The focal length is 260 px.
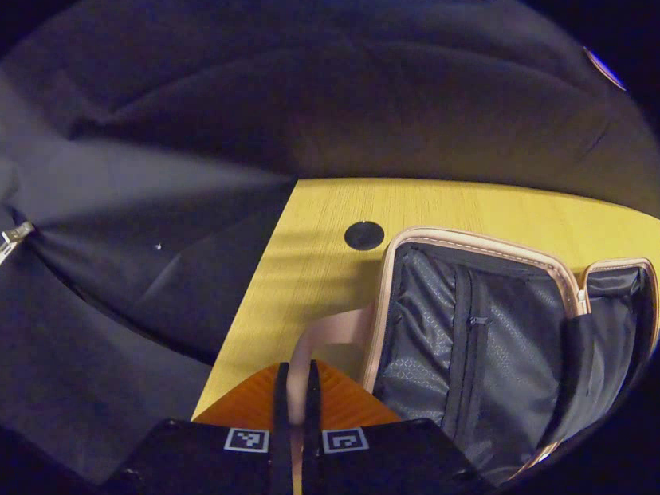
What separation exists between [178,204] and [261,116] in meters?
0.228

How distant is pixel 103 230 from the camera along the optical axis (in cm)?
31.0

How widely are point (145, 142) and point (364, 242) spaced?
0.365 meters

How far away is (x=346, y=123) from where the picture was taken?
0.908 feet

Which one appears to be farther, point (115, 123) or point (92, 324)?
point (92, 324)

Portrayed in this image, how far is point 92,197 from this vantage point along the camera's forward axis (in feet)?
0.885

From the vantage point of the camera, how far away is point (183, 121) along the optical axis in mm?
255

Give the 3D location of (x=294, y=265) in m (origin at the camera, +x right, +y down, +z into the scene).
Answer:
(-0.047, 0.028, 0.338)

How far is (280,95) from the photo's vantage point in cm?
22.9

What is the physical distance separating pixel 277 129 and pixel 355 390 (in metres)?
0.324

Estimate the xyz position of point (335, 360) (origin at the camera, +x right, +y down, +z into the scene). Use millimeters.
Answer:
(8, 112, 204)

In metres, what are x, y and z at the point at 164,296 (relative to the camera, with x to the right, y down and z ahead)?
(-0.324, 0.111, 0.419)

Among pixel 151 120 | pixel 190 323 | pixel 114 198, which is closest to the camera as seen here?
pixel 151 120

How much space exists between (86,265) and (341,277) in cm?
45.5

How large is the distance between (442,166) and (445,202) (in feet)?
0.208

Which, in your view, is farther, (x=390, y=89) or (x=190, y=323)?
(x=190, y=323)

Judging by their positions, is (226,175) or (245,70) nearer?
(245,70)

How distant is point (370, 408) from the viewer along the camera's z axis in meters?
0.084

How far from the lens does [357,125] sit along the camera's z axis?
0.279 metres

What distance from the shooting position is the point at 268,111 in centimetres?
25.7

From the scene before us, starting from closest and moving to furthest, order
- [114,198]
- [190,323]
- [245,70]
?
[245,70] → [114,198] → [190,323]

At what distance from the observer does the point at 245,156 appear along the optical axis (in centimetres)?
35.3

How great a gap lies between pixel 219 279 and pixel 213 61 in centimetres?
40.4
